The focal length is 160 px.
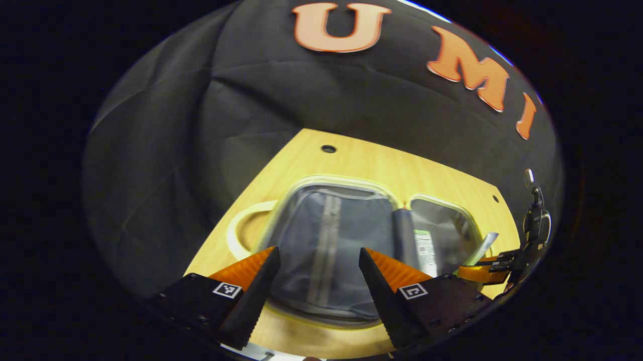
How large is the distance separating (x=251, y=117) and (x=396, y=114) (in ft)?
1.92

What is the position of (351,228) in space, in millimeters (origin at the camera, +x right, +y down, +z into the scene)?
(58, 97, 291)

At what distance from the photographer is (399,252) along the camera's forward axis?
224 millimetres

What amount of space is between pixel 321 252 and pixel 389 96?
0.56m

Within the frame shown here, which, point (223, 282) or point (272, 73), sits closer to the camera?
point (223, 282)

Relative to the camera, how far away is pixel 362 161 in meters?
0.52

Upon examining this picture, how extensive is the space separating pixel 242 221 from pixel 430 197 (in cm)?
42.6

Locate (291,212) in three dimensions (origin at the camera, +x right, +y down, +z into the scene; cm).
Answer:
(-5.7, 6.1, 29.7)

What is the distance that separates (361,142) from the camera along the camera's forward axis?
24.54 inches

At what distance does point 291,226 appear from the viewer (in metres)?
0.28

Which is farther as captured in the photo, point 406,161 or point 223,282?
point 406,161

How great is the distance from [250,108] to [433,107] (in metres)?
0.72

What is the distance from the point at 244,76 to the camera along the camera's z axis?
44.6 cm

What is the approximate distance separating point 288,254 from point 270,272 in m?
0.14

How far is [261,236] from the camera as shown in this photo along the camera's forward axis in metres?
0.23

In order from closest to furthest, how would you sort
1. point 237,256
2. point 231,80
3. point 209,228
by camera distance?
point 237,256 → point 231,80 → point 209,228

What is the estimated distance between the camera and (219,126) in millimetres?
571

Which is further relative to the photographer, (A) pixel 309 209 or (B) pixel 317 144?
(B) pixel 317 144

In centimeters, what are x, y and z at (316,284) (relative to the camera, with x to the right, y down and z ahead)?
(-0.8, 17.5, 20.2)

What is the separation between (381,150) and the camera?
0.60m

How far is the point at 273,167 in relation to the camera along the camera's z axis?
1.422ft

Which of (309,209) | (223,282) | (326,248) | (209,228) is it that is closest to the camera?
(223,282)

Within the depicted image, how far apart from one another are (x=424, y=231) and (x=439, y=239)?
0.05 metres
